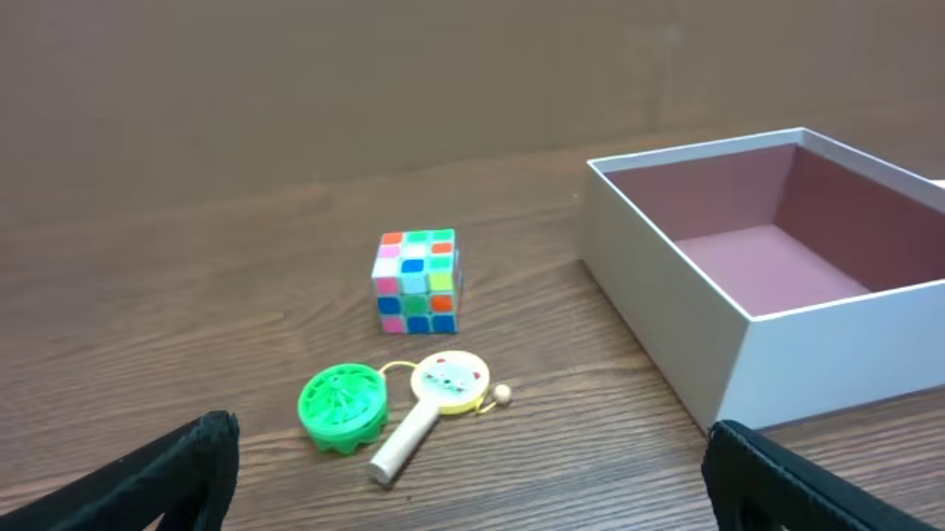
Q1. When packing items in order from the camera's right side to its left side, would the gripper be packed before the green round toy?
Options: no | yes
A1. yes

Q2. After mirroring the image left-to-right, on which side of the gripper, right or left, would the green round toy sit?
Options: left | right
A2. right

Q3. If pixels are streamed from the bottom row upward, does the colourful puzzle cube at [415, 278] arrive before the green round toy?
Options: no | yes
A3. no

